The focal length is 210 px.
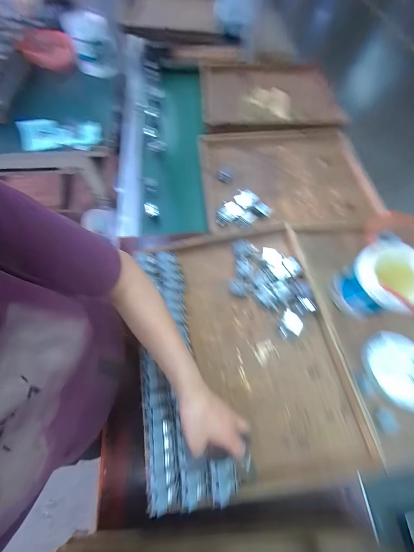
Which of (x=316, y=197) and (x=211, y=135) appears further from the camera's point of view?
(x=211, y=135)

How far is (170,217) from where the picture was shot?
911mm

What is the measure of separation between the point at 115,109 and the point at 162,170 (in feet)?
1.260

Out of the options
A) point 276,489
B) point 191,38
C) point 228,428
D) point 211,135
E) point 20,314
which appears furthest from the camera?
point 191,38

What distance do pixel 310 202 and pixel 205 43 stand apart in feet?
2.200

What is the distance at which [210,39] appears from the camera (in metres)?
0.699

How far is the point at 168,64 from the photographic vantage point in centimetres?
80.7

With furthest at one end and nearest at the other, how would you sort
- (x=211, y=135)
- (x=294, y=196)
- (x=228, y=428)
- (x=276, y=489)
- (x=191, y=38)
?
(x=191, y=38) → (x=211, y=135) → (x=294, y=196) → (x=276, y=489) → (x=228, y=428)

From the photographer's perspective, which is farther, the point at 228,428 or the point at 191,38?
the point at 191,38

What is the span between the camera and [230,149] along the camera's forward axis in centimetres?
70.6

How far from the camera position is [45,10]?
62.6 centimetres

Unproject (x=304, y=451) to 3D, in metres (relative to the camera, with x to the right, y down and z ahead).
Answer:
(0.172, 0.308, 0.374)

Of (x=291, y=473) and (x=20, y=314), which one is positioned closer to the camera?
(x=20, y=314)

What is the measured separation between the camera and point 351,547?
1.025ft

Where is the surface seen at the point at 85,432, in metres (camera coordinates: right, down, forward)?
(-0.229, 0.295, 0.401)

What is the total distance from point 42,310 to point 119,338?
0.870 ft

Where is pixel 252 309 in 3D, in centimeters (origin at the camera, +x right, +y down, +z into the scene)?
(10.2, 7.5, 47.3)

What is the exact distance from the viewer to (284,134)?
67.9 cm

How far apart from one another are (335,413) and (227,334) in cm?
24.2

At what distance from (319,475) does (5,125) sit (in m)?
1.169

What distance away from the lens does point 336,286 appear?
17.59 inches

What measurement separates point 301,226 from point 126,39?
2.909ft

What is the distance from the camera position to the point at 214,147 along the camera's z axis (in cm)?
70.9
